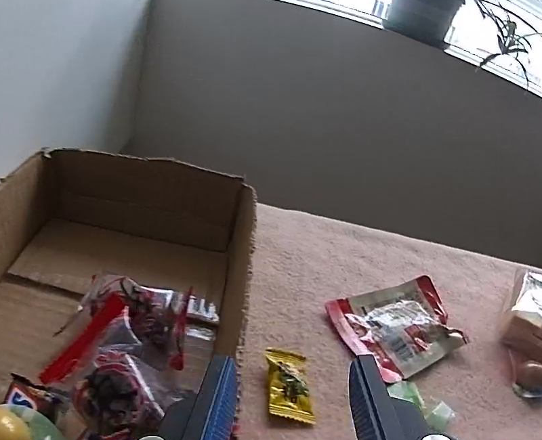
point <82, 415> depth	136 mm
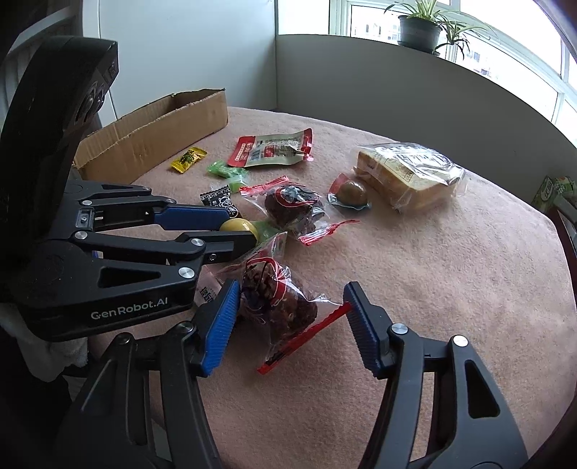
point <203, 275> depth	142 mm
